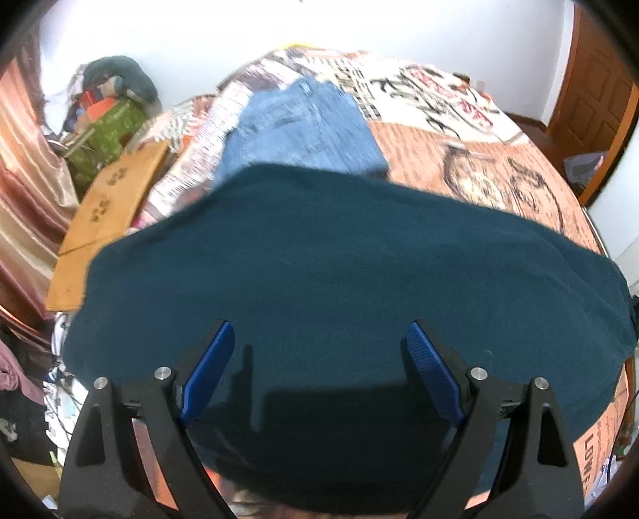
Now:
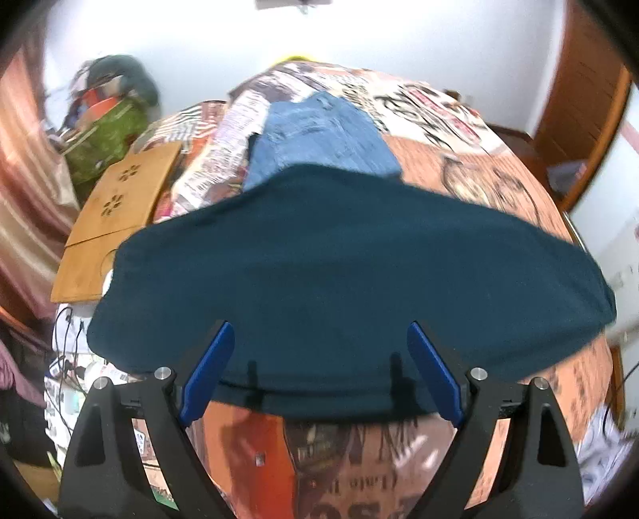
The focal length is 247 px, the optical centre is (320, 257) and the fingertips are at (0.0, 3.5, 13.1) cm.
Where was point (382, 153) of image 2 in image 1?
[362, 143]
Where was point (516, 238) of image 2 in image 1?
[533, 249]
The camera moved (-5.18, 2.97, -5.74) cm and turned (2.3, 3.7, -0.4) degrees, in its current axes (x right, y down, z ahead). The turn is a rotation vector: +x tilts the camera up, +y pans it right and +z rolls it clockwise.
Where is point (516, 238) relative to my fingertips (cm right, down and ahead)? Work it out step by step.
Same point in image 1: (533, 249)
Lens distortion: too large to triangulate
Depth ≈ 21.3 cm
Right of the camera ≈ 22.2 cm
Down from the camera ≈ -2.2 cm
Offset = (right, down, depth) - fingertips = (22.2, -2.2, 21.3) - (0.0, 3.5, 13.1) = (22.2, -5.7, 8.2) cm
If I closed now, would that point be between the fingertips? no
